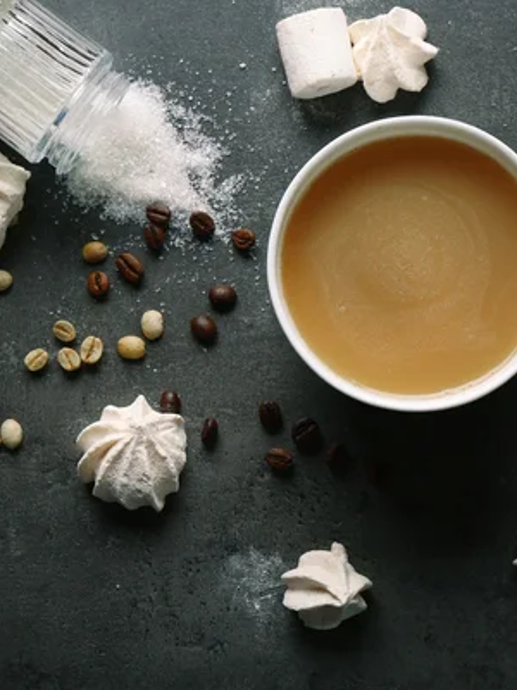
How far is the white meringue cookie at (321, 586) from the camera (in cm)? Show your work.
Edges: (283, 605), (348, 555)
Physical size ≈ 3.2 cm
Size in pixels = √((348 - 283)² + (605 - 555)²) = 82 px
Focal length ≈ 1240 px
Depth = focal length × physical size / size in pixels = 1240 × 3.2 / 82 = 48.4 cm
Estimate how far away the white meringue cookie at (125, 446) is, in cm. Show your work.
Edges: (136, 397), (136, 509)
Physical size ≈ 4.4 cm
Size in pixels = 509 - 397 = 112 px
Depth = focal length × physical size / size in pixels = 1240 × 4.4 / 112 = 48.7 cm
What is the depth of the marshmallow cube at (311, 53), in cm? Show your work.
Edges: (307, 10), (326, 96)
Physical size ≈ 3.4 cm
Size in pixels = √((326 - 307)² + (96 - 10)²) = 88 px
Depth = focal length × physical size / size in pixels = 1240 × 3.4 / 88 = 47.9 cm
